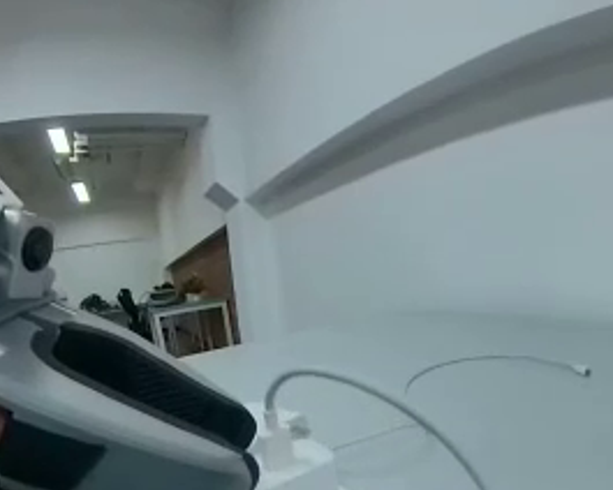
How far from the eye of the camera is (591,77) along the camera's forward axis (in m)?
0.77

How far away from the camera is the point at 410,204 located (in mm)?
1399

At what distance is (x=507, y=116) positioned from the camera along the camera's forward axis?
1.01 metres

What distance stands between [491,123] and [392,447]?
111.1cm

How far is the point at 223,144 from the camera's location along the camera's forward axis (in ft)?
9.10

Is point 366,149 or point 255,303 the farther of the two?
point 255,303

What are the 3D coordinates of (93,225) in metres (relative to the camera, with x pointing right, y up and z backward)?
(-3.697, 0.504, -6.000)

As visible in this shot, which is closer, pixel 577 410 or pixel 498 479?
pixel 498 479

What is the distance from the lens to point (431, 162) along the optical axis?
129.6cm

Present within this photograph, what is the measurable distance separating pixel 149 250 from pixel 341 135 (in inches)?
220.94

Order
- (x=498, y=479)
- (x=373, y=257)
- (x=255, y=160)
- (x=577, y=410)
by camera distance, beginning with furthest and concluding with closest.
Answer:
(x=255, y=160), (x=373, y=257), (x=577, y=410), (x=498, y=479)

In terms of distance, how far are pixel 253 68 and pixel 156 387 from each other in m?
2.69

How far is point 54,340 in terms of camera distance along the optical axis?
0.12 m

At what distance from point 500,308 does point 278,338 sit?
70.5cm

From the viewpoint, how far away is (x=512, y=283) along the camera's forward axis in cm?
96.6

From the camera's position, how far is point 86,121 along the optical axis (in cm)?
249.8

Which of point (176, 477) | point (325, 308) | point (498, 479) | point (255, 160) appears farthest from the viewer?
point (255, 160)

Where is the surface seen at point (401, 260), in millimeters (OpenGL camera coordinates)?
(394, -53, -1446)

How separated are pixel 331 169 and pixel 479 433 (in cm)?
177.0

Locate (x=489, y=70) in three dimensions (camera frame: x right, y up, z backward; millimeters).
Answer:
(519, 561, -983)

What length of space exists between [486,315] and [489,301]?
125 mm

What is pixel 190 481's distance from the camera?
0.282 feet

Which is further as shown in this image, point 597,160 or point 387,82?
point 387,82
